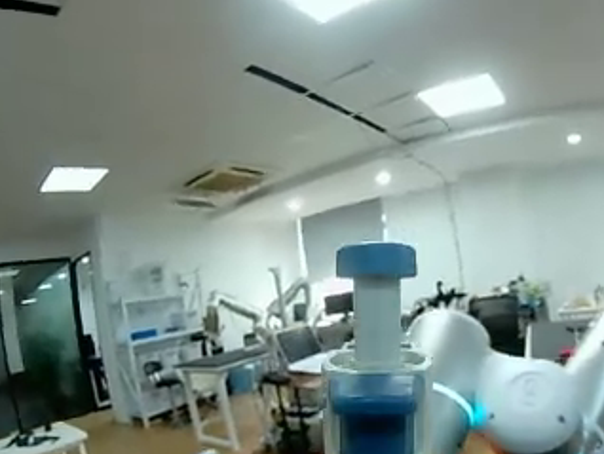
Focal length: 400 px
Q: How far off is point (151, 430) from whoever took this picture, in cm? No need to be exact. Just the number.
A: 380
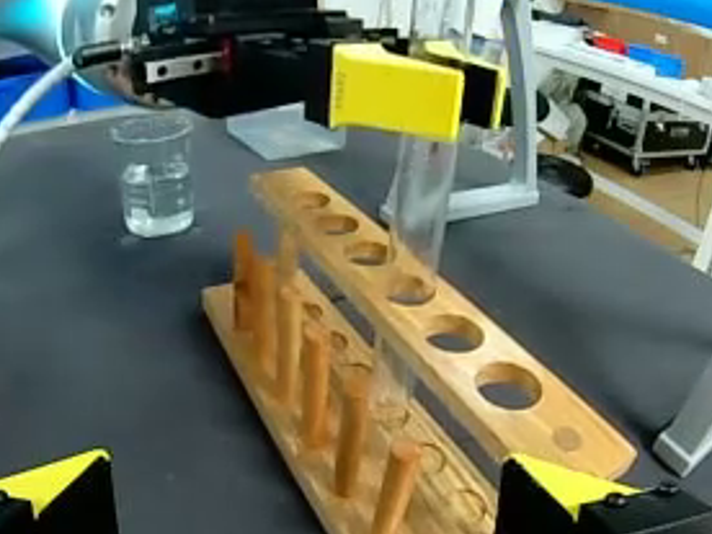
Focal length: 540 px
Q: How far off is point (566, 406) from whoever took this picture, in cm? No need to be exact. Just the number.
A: 16
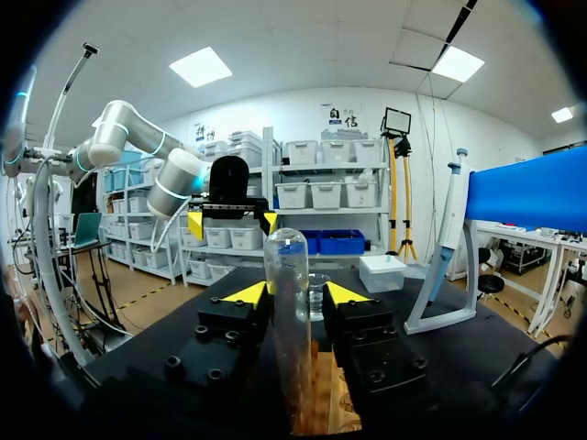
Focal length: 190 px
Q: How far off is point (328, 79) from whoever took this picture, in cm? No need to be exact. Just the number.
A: 206
